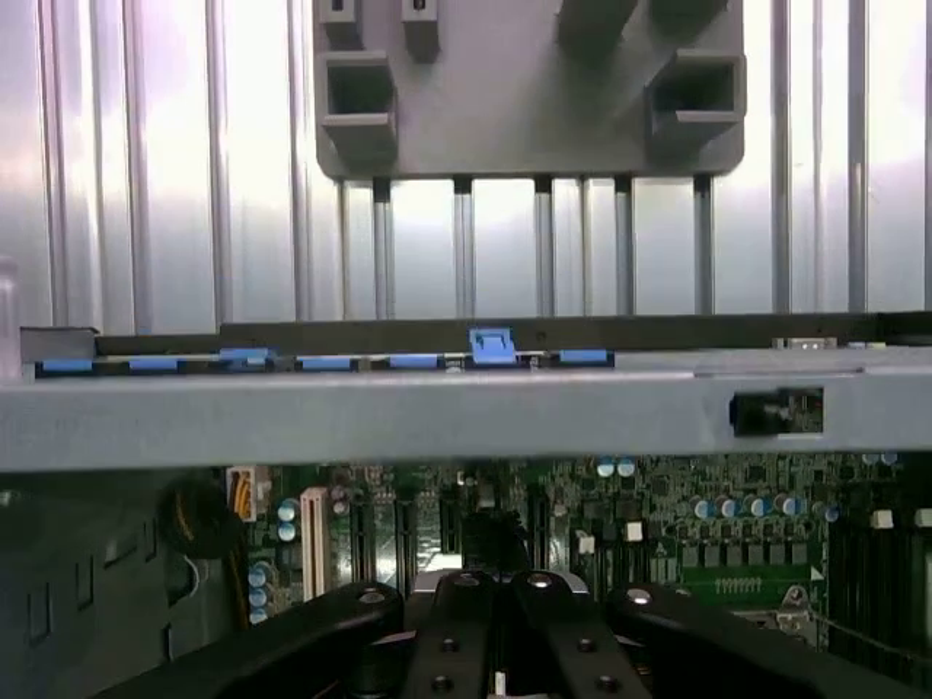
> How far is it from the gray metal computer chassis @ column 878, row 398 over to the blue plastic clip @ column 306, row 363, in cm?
Somewhere around 12.5 cm.
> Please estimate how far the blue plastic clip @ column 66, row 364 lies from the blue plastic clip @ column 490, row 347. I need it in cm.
Around 10.3 cm.
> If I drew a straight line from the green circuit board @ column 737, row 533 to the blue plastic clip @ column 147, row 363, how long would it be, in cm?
25.8 cm
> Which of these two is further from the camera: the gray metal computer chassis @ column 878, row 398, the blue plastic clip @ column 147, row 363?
The blue plastic clip is deeper.
